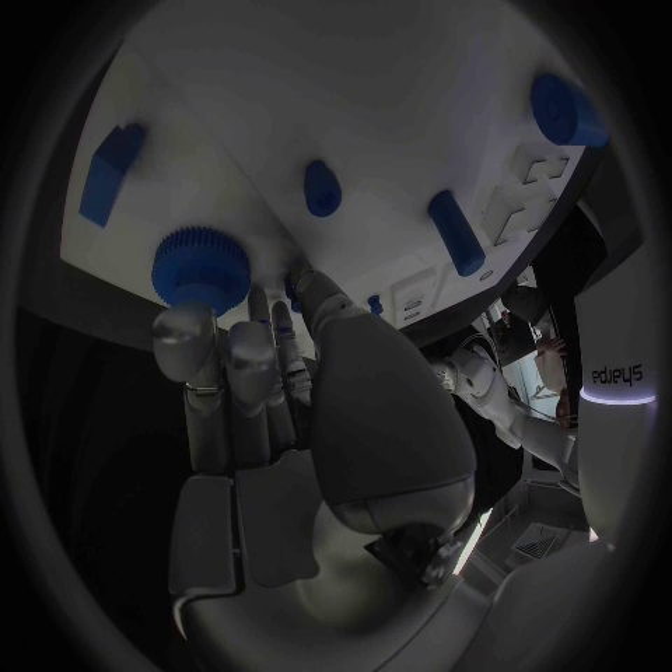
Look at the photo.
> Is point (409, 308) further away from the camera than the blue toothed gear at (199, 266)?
yes
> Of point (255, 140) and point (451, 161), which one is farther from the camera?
point (451, 161)
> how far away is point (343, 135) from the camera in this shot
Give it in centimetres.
6.1
